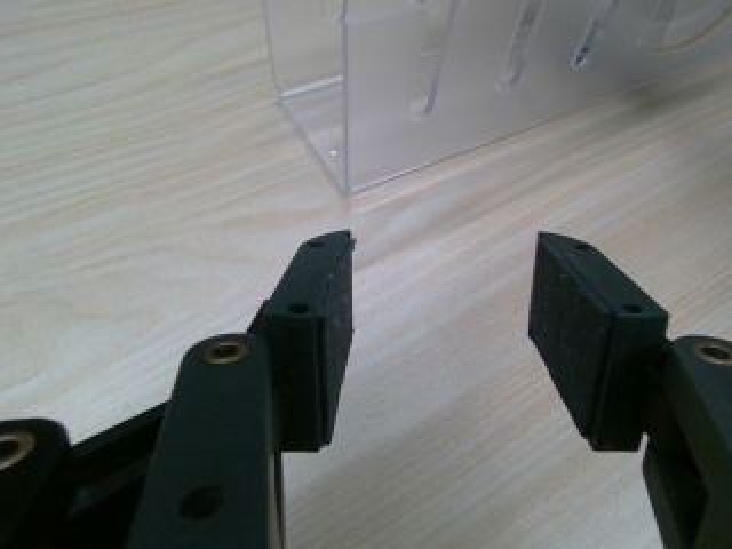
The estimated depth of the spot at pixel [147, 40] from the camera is 240mm.
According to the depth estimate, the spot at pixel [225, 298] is 164mm from the camera.
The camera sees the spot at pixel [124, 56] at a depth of 232mm.
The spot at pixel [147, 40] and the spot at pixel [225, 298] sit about 150mm from each other.
